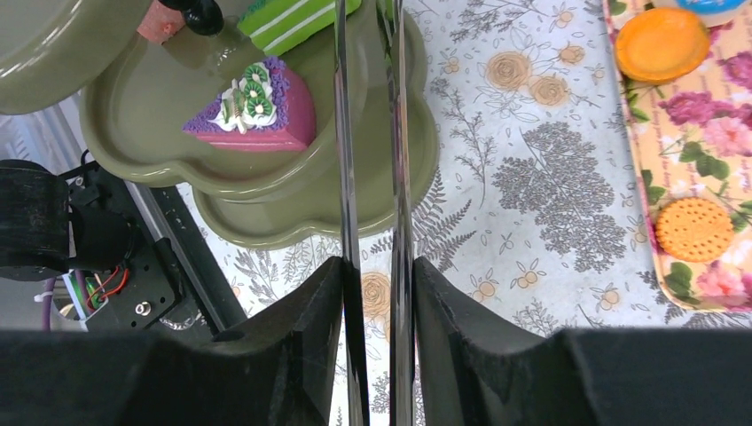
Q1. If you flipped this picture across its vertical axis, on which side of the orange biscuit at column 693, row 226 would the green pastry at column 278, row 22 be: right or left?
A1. right

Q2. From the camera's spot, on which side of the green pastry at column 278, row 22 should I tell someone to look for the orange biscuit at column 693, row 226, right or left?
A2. right

